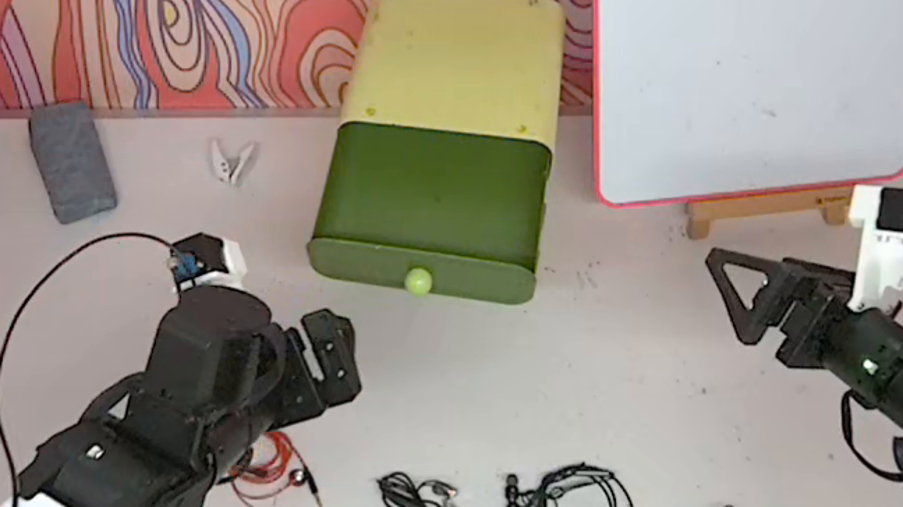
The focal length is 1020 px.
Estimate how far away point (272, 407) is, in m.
0.69
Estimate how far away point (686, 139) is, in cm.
105.6
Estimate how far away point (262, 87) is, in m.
1.24
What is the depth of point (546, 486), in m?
0.92
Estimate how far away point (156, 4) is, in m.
1.15
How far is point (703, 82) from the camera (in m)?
1.03
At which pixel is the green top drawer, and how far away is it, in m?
(438, 209), 0.940 m
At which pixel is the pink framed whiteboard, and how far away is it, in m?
(750, 59), 1.027 m
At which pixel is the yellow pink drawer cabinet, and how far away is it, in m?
(436, 56), 0.973 m
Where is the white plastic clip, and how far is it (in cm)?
(223, 170), 114.2 cm
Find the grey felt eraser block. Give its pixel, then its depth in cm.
(66, 138), 116.6 cm
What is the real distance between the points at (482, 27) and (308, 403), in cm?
44.1
